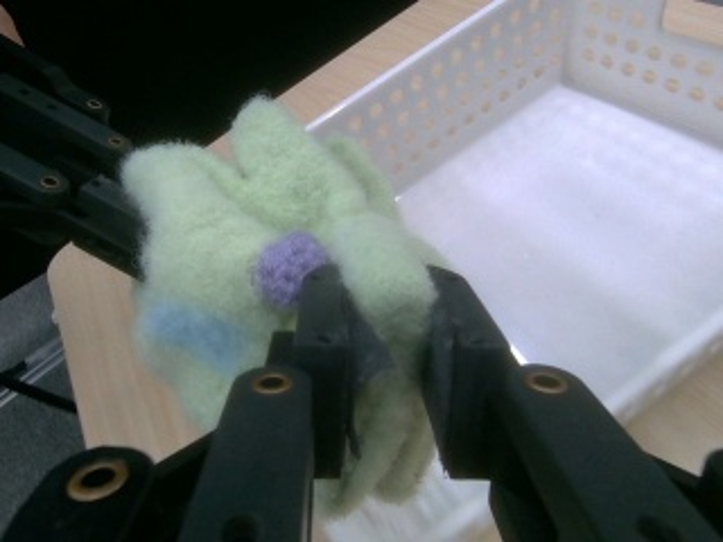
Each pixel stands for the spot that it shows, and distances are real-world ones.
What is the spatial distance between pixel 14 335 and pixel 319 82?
135.9 centimetres

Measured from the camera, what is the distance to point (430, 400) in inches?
3.24

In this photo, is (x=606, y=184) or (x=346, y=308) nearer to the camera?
(x=346, y=308)

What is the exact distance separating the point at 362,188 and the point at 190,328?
0.048 meters

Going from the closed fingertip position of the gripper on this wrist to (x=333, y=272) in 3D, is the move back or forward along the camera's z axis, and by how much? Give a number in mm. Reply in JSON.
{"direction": "back", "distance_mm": 23}

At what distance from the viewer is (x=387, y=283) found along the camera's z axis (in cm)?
8.5

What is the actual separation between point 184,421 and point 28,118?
0.190 metres

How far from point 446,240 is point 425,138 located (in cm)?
7.1

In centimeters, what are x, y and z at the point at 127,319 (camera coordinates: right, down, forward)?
(-17.1, 3.6, 35.0)

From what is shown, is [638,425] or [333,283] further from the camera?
[638,425]

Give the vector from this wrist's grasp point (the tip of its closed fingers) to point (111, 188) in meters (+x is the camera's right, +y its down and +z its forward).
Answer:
(-0.079, -0.032, 0.033)

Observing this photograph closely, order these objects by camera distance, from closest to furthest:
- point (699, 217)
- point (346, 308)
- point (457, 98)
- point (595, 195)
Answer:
point (346, 308) → point (699, 217) → point (595, 195) → point (457, 98)

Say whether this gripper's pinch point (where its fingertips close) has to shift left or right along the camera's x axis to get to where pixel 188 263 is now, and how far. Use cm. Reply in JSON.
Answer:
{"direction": "left", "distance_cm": 3.5}

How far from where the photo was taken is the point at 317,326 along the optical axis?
0.073m

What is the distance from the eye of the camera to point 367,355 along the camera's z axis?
0.086 metres

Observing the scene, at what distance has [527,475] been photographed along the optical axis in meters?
0.063

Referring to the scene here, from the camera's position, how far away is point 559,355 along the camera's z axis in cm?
24.6

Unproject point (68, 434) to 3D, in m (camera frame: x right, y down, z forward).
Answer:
(-0.669, 0.375, 1.081)

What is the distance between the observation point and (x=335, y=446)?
0.075 m

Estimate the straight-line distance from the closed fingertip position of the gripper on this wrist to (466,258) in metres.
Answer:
0.192

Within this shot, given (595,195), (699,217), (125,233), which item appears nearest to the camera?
(125,233)

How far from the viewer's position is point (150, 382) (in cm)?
31.1

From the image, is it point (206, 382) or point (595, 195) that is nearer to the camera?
point (206, 382)

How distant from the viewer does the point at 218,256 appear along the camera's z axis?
0.089m

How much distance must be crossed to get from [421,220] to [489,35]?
11.8 cm

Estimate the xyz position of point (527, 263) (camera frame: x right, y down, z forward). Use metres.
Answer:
(0.092, -0.004, 0.280)

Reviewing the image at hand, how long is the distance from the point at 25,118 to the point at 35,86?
17 millimetres
